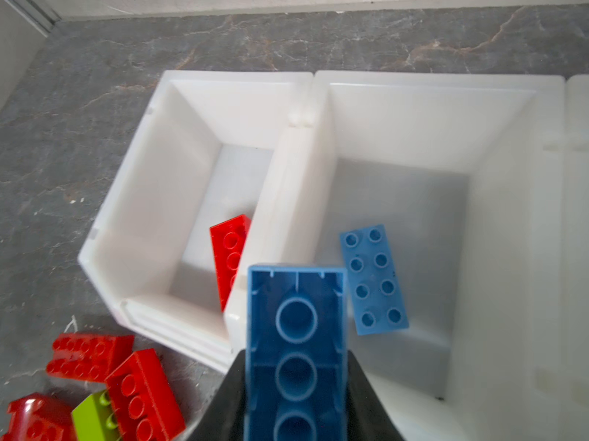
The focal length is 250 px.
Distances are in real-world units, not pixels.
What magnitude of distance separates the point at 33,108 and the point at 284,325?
0.53m

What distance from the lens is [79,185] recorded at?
29.7 centimetres

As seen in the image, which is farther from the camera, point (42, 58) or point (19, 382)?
point (42, 58)

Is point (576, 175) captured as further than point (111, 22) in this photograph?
No

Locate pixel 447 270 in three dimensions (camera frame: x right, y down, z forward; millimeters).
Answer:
(104, 32, 169)

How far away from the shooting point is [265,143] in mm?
225

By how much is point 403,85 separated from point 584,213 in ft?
0.30

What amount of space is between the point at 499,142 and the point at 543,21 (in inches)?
6.26

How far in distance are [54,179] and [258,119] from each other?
0.30m

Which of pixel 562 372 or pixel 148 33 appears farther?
pixel 148 33

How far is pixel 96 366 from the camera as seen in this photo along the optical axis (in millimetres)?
194

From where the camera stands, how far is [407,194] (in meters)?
0.19

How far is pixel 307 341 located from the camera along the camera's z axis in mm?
76

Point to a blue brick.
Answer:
(295,306)

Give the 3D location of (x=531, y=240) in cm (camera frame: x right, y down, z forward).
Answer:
(9.5, 0.8, 9.9)

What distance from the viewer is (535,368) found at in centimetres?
8.7

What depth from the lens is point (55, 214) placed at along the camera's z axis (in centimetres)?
29.3

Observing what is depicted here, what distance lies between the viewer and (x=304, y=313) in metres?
0.08
